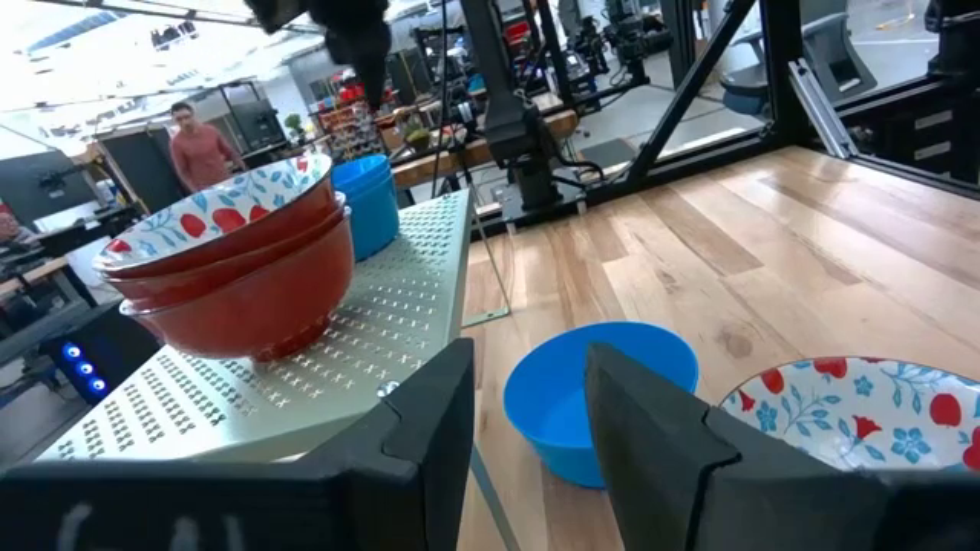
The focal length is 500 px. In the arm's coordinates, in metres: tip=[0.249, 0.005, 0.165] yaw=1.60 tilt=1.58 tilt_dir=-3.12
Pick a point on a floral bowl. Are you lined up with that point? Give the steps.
Floral bowl: pixel (873, 421)
Spot straight below the gripper: below the image
Offset right in the image ≈ 0.136 m
Offset up in the image ≈ 0.102 m
Image right, in the arm's axes = (cos(yaw), sin(yaw)) = (cos(1.60), sin(1.60)) = (-0.029, 1.000)
Image up, in the arm's axes = (-sin(yaw), cos(yaw)) = (-1.000, -0.029)
Move = offset right * image right + offset up * image up = 0.136 * (-0.029, 1.000) + 0.102 * (-1.000, -0.029) = (-0.106, 0.133) m
Goal = tip + move = (0.249, 0.005) + (-0.106, 0.133) = (0.143, 0.138) m
Length of the move = sqrt((-0.106)^2 + 0.133^2) = 0.170 m
Lined up (within 0.02 m)? 0.170 >= 0.02, so no
